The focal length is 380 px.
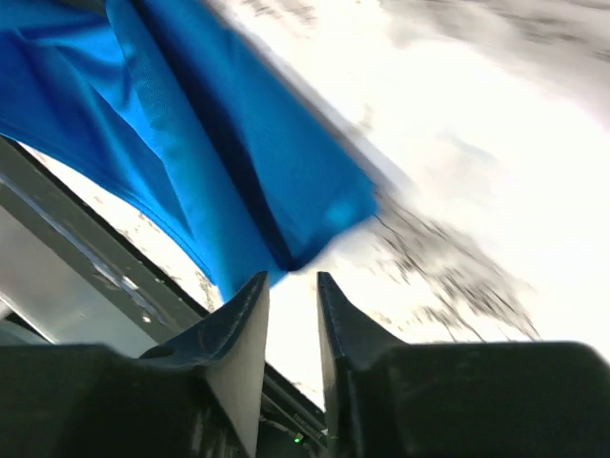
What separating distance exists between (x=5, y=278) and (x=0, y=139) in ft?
1.294

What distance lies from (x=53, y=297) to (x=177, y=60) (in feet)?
1.653

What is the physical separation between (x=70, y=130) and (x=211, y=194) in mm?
115

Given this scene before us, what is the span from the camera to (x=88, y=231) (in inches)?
13.41

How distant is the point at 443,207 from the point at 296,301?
12.4 cm

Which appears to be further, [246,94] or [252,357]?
[246,94]

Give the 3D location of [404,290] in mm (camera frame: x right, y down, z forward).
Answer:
(49, 30, 190)

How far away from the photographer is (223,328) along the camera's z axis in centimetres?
8.9

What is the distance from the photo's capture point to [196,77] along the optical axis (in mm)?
159

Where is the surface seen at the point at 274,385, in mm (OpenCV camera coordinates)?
(-30, 142, 342)

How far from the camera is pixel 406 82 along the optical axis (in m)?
0.130

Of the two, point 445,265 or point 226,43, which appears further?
point 445,265

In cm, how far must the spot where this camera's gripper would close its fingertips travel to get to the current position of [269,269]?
2.8

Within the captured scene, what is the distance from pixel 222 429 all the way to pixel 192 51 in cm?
14.2

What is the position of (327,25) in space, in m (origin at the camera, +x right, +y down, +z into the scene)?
(0.007, -0.073, 0.131)

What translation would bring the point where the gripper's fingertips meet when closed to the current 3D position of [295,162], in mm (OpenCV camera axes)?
(1, -47, 2)

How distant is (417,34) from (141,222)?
235mm

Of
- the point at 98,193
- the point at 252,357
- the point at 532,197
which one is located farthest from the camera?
the point at 98,193

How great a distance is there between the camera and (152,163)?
0.743ft

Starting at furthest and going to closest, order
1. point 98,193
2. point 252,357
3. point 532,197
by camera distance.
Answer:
1. point 98,193
2. point 532,197
3. point 252,357

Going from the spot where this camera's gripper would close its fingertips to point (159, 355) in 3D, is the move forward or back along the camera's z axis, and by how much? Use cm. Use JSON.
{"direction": "back", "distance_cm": 7.9}

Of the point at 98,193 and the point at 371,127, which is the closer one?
the point at 371,127

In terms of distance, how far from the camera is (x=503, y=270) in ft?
0.511

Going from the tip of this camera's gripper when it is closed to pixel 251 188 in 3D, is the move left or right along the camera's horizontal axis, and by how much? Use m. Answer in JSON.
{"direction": "left", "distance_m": 0.020}

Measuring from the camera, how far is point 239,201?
0.543ft

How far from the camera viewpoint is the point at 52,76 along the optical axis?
0.194 meters

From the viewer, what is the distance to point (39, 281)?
1.691 ft
